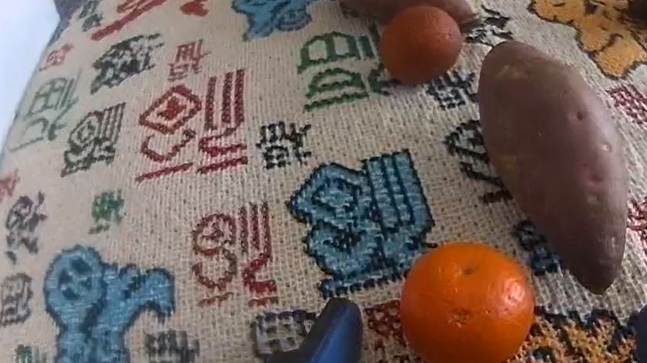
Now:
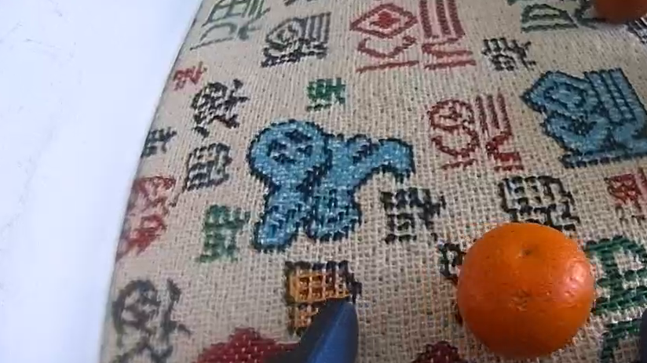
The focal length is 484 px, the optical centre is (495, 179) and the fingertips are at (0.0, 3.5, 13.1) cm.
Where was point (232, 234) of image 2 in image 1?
out of view
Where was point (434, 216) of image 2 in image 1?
out of view
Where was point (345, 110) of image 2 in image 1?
[120, 232]
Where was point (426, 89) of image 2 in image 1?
[194, 201]
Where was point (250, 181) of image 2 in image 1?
[46, 319]
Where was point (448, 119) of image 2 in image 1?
[210, 240]
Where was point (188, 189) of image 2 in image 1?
[3, 325]
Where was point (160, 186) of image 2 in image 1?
out of view
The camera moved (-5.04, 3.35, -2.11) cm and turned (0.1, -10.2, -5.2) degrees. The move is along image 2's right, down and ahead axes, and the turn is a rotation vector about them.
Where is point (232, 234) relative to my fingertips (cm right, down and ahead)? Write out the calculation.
Same point in image 1: out of view, so can't triangulate
Depth ≈ 13.6 cm
Right of the camera ≈ -8.3 cm
Down from the camera ≈ 1.8 cm
From the fingertips = (right, down, depth) − fingertips = (-8.3, 1.8, 13.6) − (0.0, 3.5, 13.1) = (-8.3, -1.7, 0.5) cm
Between the fingers? no
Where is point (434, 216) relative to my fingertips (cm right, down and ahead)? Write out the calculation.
Same point in image 1: out of view, so can't triangulate
Depth ≈ 14.1 cm
Right of the camera = (x − centre x) × depth / focal length = (434 − 495) × 14.1 / 484 = -1.8 cm
Down from the camera = (y − centre y) × depth / focal length = (216 − 179) × 14.1 / 484 = 1.1 cm
From the fingertips = (right, down, depth) − fingertips = (-1.8, 1.1, 14.1) − (0.0, 3.5, 13.1) = (-1.8, -2.4, 1.0) cm
Between the fingers? no
